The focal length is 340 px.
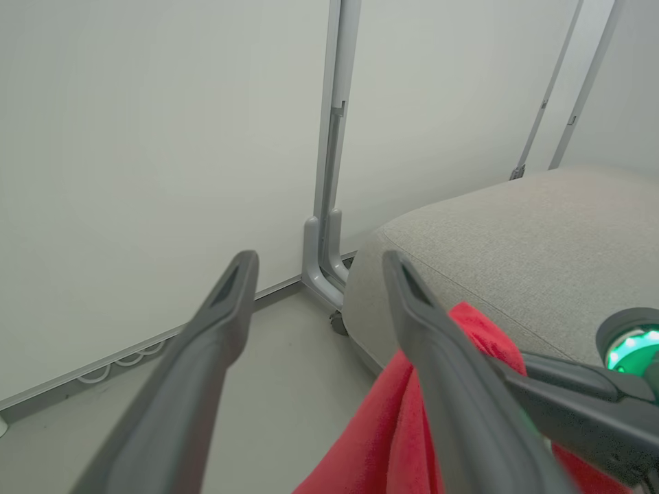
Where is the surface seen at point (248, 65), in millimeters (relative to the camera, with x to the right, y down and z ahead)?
(-133, -295, 531)

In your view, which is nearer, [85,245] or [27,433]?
[85,245]

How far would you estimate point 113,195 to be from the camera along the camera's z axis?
496 mm

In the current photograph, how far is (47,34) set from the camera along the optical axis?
1.199 feet

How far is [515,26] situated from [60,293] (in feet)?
4.194

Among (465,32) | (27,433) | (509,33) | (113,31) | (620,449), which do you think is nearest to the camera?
(620,449)

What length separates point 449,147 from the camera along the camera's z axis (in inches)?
40.46

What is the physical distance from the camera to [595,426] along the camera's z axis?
0.104 metres

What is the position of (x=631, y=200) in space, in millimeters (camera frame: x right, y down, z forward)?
(647, -99, 695)

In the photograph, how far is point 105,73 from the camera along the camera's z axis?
41.9 centimetres

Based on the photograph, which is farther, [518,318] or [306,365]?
[306,365]

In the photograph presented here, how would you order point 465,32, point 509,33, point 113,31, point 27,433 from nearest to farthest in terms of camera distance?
point 113,31
point 27,433
point 465,32
point 509,33

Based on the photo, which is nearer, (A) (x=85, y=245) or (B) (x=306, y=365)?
(A) (x=85, y=245)

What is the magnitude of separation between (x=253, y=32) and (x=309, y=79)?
0.440ft

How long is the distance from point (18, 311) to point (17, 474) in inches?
10.53

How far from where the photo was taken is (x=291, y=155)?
0.671 meters

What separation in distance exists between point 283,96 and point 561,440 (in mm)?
615

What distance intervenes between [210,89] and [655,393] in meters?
0.582

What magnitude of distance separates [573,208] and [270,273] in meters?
0.644

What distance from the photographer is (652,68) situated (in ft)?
3.247

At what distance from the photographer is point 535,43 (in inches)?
41.54

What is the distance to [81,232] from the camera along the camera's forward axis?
49.1 centimetres

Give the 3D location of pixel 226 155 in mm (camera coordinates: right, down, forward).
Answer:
(-180, -161, 581)
